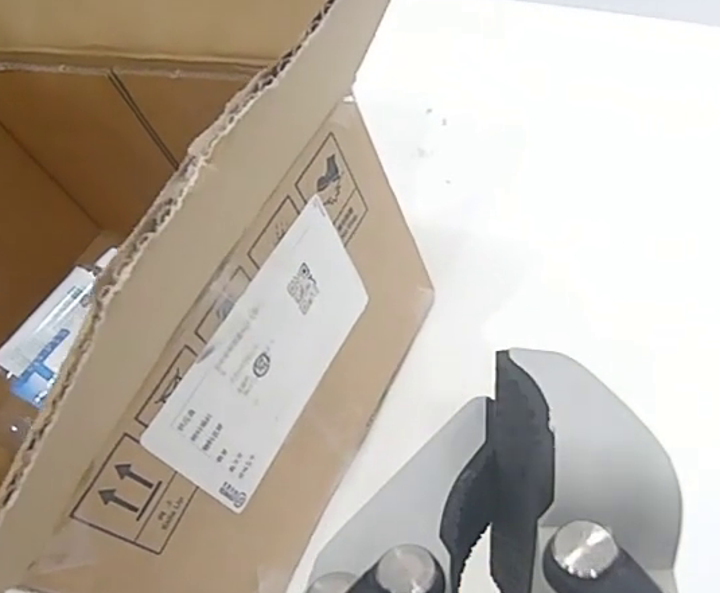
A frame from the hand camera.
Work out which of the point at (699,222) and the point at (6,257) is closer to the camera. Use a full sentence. When the point at (699,222) and the point at (6,257) are compared by distance to the camera, the closer is the point at (699,222).
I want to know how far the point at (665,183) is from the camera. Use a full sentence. Relative to the camera, the point at (665,183) sits at a depth of 34.8 cm.
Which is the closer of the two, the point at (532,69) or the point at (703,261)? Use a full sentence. Looking at the point at (532,69) and the point at (703,261), what sits nearer the lens is the point at (703,261).
